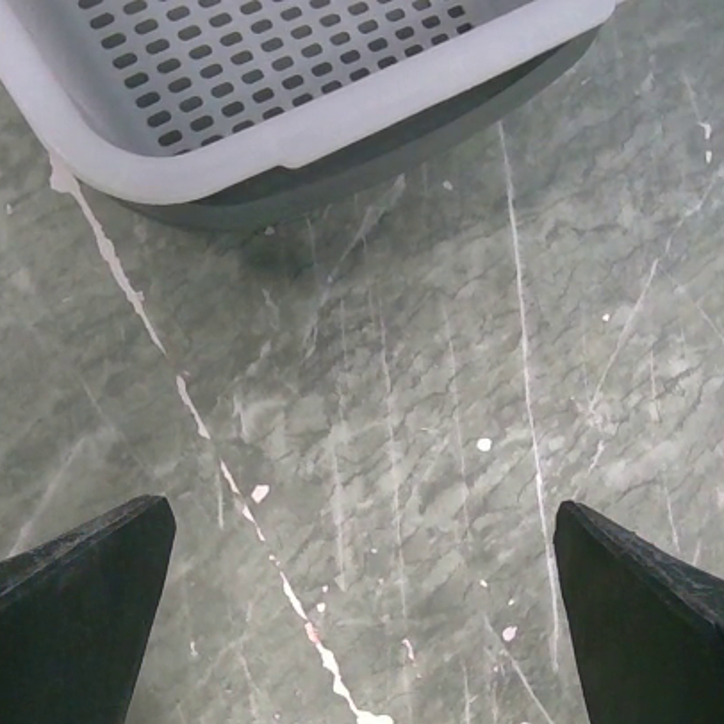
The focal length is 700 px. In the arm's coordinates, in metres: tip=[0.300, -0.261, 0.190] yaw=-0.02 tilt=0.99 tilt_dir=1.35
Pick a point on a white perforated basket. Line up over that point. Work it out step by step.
White perforated basket: pixel (166, 98)
Spot straight below the gripper: (286, 506)
Error right in the image: about -0.059 m
Error up in the image: about 0.183 m
Image right, in the arm's axes = (cos(yaw), sin(yaw)) = (cos(-0.02), sin(-0.02)) = (1.000, -0.020)
Image up, in the arm's axes = (-sin(yaw), cos(yaw)) = (0.020, 1.000)
Move = error right * image right + error up * image up = -0.059 * (1.000, -0.020) + 0.183 * (0.020, 1.000) = (-0.055, 0.184) m
Goal = tip + move = (0.300, -0.261) + (-0.055, 0.184) = (0.245, -0.077) m
Distance to move = sqrt((-0.055)^2 + 0.184^2) = 0.192 m
Lined up before moving (within 0.02 m)? 0.192 >= 0.02, so no
